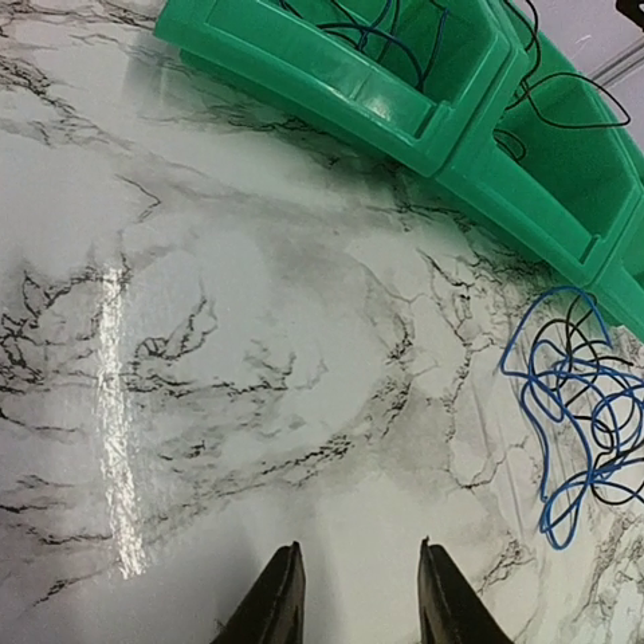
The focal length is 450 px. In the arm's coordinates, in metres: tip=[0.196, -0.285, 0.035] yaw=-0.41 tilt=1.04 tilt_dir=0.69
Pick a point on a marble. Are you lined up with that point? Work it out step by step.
Marble: at (212, 338)
Spot straight below the gripper: (300, 560)
Offset right in the picture: about -0.030 m
Offset up in the picture: about 0.059 m
Picture right, in the arm's axes = (cos(yaw), sin(yaw)) = (cos(-0.41), sin(-0.41)) = (0.917, -0.399)
Picture up, in the arm's axes = (-sin(yaw), cos(yaw)) = (0.399, 0.917)
Move = offset right * picture right + offset up * picture up = -0.030 * (0.917, -0.399) + 0.059 * (0.399, 0.917) = (-0.004, 0.066) m
New position = tip + move = (0.196, -0.285) + (-0.004, 0.066) = (0.192, -0.219) m
Distance to move = sqrt((-0.004)^2 + 0.066^2) = 0.066 m
Lined up (within 0.02 m)? 0.066 >= 0.02, so no
